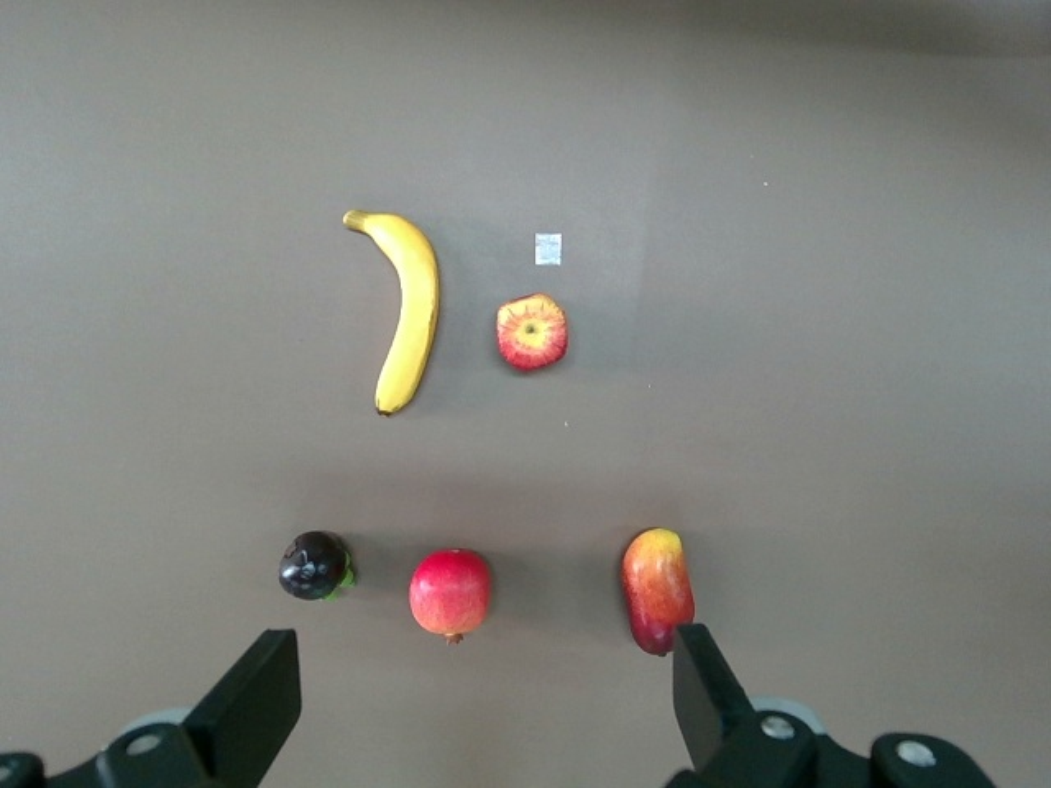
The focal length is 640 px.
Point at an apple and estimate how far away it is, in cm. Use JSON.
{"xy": [531, 320], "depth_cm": 55.7}
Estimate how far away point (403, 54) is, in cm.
58.2
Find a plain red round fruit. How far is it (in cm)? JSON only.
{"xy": [450, 583], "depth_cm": 57.5}
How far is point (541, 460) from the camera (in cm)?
62.8
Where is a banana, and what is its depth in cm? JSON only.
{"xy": [399, 238], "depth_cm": 57.5}
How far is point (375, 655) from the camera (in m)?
0.648
